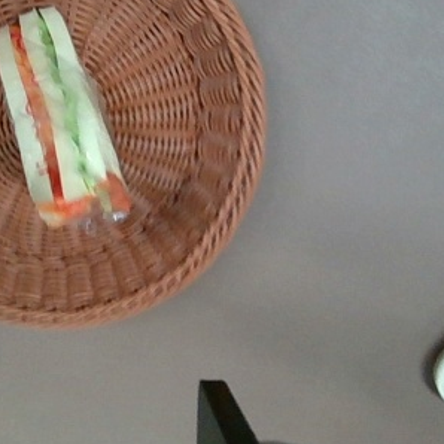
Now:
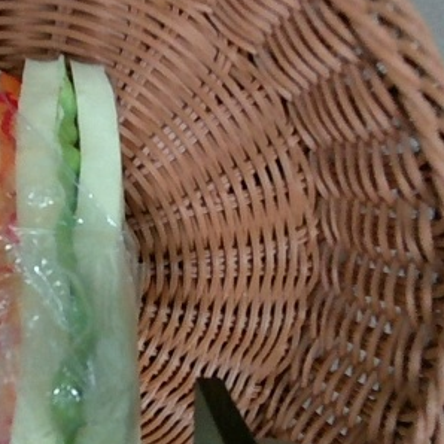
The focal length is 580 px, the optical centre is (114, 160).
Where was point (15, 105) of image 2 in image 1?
[20, 35]
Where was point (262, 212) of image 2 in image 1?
[157, 52]
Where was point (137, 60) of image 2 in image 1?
out of view
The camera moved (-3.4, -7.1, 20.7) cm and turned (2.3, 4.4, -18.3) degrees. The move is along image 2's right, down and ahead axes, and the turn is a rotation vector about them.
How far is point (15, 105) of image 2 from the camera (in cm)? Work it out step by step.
In image 1: (20, 35)
Lens distortion: small
Without the rotation = (20, 35) rotated by (-2.3, -4.4, 18.3) degrees = (16, 27)
Disparity in y = 27 − 105 = -78 px
Pixels from centre = 27 − 160 = -133 px
Depth = (focal length × move down − pixels from centre × move ahead) / disparity = (580 × (-7.1) − (-133) × 20.7) / (-78) = (-4118 − (-2753.1)) / (-78) = -1364.9 / (-78) = 17.5 cm
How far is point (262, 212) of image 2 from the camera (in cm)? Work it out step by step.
In image 1: (157, 52)
Lens distortion: small
Without the rotation = (157, 52) rotated by (-2.3, -4.4, 18.3) degrees = (141, 88)
Disparity in y = 88 − 212 = -124 px
Pixels from centre = 88 − 160 = -72 px
Depth = (focal length × move down − pixels from centre × move ahead) / disparity = (580 × (-7.1) − (-72) × 20.7) / (-124) = (-4118 − (-1490.4)) / (-124) = -2627.6 / (-124) = 21.2 cm
